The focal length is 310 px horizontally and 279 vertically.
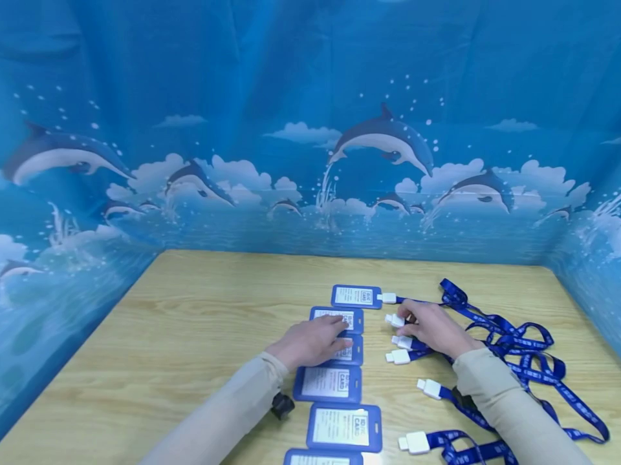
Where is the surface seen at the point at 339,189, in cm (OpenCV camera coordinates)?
(6.0, -9.8, 62.5)

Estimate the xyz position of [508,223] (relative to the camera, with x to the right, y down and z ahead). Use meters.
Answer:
(0.438, -0.023, 0.635)

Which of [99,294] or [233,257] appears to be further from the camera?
[233,257]

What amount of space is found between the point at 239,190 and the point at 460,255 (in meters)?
0.550

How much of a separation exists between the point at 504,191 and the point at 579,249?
267mm

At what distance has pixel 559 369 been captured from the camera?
495 mm

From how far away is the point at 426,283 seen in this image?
0.705 m

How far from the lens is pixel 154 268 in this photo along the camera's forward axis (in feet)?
2.566

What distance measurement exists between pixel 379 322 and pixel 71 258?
1.980ft

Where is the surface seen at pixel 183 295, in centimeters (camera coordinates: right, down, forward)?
(-27.2, 15.1, 70.0)

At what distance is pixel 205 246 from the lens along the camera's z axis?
0.822m

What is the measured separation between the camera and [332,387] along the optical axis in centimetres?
50.8

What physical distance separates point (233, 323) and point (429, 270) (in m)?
0.475

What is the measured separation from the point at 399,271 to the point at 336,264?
0.522 feet

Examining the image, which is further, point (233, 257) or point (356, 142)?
point (233, 257)

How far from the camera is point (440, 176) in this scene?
1.876 ft

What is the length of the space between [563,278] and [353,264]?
1.658 feet

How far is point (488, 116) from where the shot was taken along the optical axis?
48.5 centimetres

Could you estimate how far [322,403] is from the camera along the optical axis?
1.603 ft

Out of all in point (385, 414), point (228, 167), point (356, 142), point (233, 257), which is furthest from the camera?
point (233, 257)

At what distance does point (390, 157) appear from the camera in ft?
1.841

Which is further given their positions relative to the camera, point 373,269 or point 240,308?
point 373,269

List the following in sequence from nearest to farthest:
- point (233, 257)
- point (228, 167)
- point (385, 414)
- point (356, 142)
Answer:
point (385, 414) → point (356, 142) → point (228, 167) → point (233, 257)
